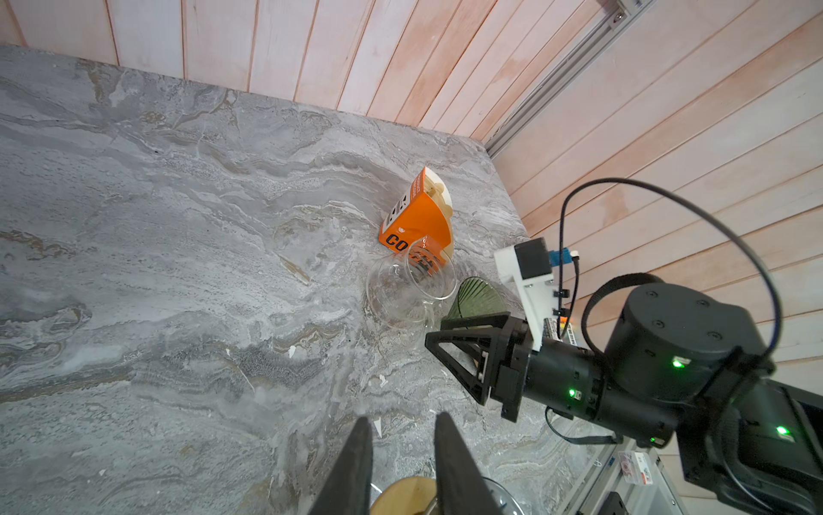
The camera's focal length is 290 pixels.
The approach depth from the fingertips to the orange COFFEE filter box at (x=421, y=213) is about 32.8 centimetres.
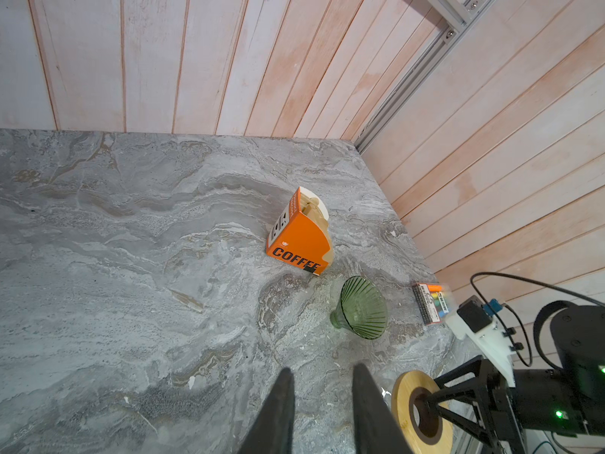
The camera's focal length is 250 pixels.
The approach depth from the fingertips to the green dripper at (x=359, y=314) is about 26.6 centimetres.
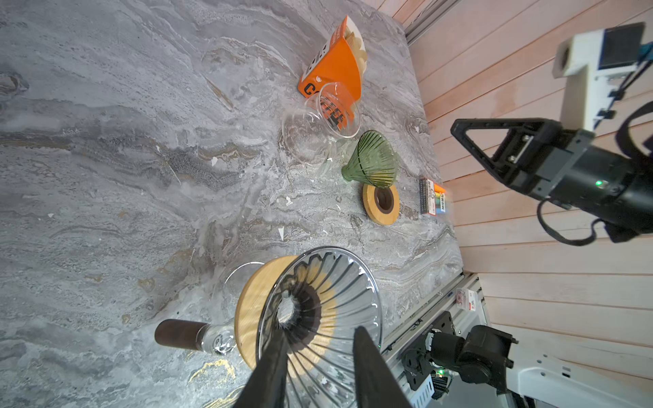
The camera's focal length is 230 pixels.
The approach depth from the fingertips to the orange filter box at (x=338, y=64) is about 34.9 centimetres.
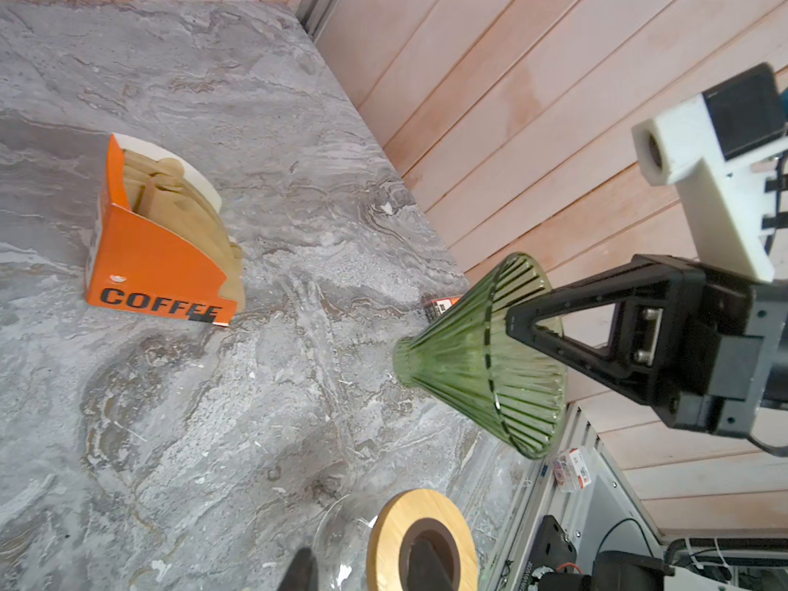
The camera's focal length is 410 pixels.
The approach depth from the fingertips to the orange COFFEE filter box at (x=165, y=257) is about 21.2 centimetres.
